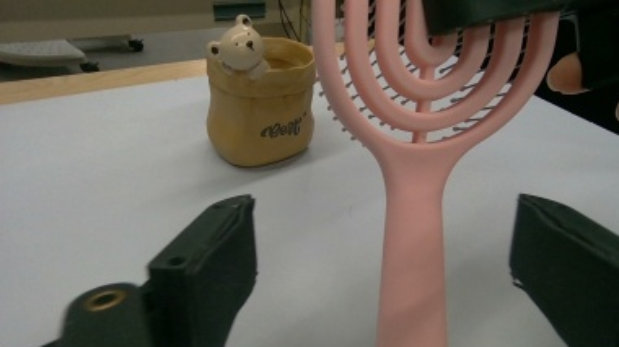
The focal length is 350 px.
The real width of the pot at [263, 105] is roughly 7.2 cm.
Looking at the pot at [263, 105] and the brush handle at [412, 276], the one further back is the pot.
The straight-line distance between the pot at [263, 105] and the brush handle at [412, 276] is 17.9 cm.
